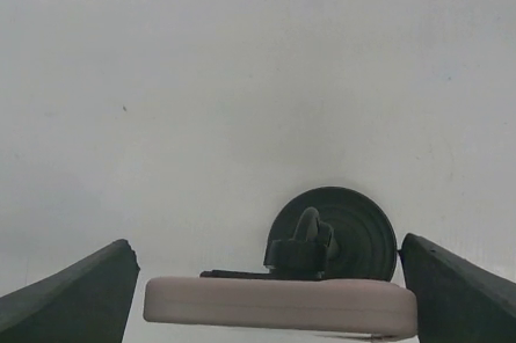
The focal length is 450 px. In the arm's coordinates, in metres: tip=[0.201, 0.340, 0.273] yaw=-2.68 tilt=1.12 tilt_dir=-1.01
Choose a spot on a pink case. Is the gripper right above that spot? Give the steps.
Pink case: at (378, 308)
Going straight down, the gripper lands at: (296, 263)
Gap right in the picture: about 0.034 m
Gap up in the picture: about -0.018 m
Picture right, in the arm's axes = (cos(yaw), sin(yaw)) = (cos(-2.68), sin(-2.68)) = (-0.895, -0.445)
Picture up, in the arm's axes = (-sin(yaw), cos(yaw)) = (0.445, -0.895)
Move = gap right * picture right + gap up * picture up = 0.034 * (-0.895, -0.445) + (-0.018) * (0.445, -0.895) = (-0.038, 0.001) m
Goal = tip + move = (0.201, 0.340) + (-0.038, 0.001) = (0.163, 0.341) m
Distance to move = sqrt((-0.038)^2 + 0.001^2) = 0.038 m
Lined up (within 0.02 m)? 0.038 >= 0.02, so no
